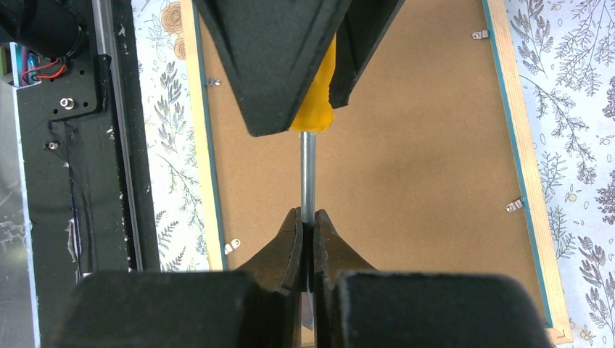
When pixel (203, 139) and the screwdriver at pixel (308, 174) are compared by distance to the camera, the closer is the screwdriver at pixel (308, 174).
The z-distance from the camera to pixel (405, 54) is 32.8cm.
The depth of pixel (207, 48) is 35.7cm.
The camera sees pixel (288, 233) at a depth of 11.0cm.
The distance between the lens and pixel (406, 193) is 31.7cm.
